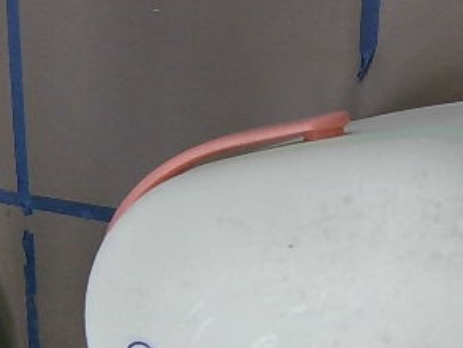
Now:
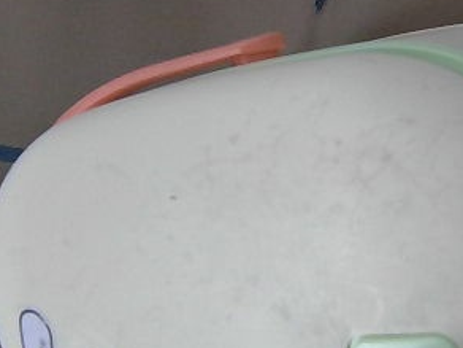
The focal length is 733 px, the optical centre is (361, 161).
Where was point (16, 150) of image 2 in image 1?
[77, 203]
